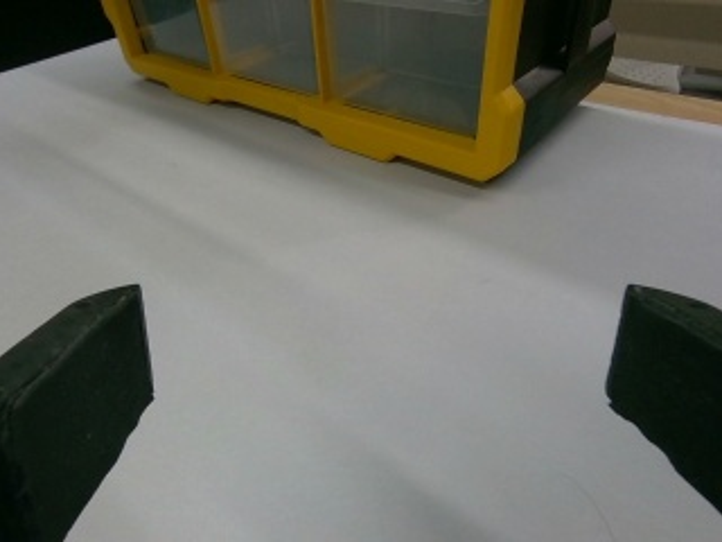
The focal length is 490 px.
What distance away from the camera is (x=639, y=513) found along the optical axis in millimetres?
144

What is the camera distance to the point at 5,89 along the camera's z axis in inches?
18.93

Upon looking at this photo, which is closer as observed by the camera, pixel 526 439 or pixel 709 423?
pixel 709 423

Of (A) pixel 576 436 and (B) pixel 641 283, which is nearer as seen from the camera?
(A) pixel 576 436

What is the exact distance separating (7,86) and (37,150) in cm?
19.7

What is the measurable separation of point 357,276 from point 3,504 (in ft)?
0.595

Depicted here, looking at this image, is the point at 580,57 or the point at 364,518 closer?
the point at 364,518

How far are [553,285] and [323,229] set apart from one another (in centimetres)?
11.5

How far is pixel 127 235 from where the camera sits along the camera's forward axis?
0.266 metres

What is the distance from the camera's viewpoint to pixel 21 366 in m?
0.059

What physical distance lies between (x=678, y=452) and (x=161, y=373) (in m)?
0.171

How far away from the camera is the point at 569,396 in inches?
6.91

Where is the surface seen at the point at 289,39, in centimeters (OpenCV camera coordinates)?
(-4.8, -15.6, 32.6)

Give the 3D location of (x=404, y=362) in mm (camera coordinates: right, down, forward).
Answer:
(17, 35, 190)

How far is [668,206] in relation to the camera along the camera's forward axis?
260 mm

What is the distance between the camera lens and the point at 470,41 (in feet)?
0.810

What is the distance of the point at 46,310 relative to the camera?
0.222 m

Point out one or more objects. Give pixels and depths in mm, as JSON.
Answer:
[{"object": "organizer", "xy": [364, 68], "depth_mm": 299}]
